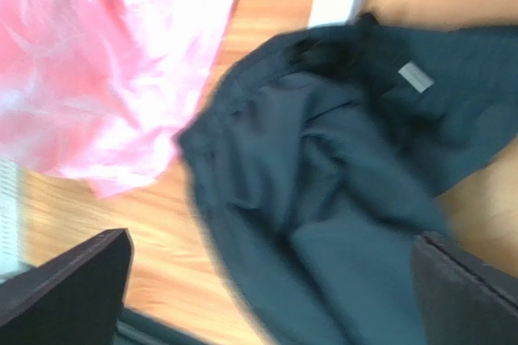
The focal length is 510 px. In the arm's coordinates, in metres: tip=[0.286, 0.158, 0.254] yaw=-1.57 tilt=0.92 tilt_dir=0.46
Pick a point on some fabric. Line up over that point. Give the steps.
Fabric: pixel (364, 112)
Where the gripper would land: (413, 187)
Error right in the image ≈ -0.042 m
Error up in the image ≈ 0.045 m
Image right, in the arm's axes = (cos(yaw), sin(yaw)) = (cos(-1.57), sin(-1.57)) = (0.001, -1.000)
Image up, in the arm's axes = (-sin(yaw), cos(yaw)) = (1.000, 0.001)
Move = error right · image right + error up · image up = -0.042 · (0.001, -1.000) + 0.045 · (1.000, 0.001) = (0.045, 0.042) m
New position = tip + move = (0.286, 0.158) + (0.045, 0.042) = (0.331, 0.200) m
Length of the move = √(0.045² + 0.042²) = 0.062 m
Lined up to begin with (within 0.02 m)? 0.062 ≥ 0.02, so no
